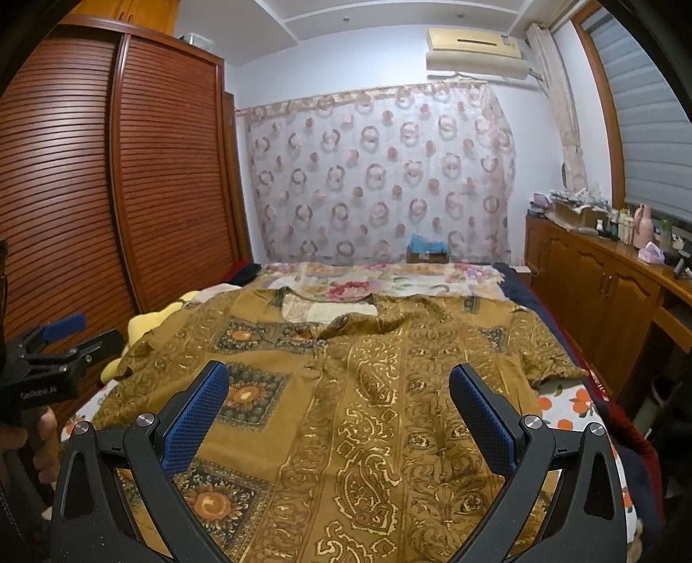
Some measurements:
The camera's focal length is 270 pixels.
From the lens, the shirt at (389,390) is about 0.27 m away.
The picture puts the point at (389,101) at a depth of 1.73 m.
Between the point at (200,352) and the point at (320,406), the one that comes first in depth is the point at (320,406).
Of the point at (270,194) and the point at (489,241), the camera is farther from the point at (270,194).
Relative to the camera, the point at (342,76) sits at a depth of 1.72 m.
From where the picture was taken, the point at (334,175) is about 2.06 m away.
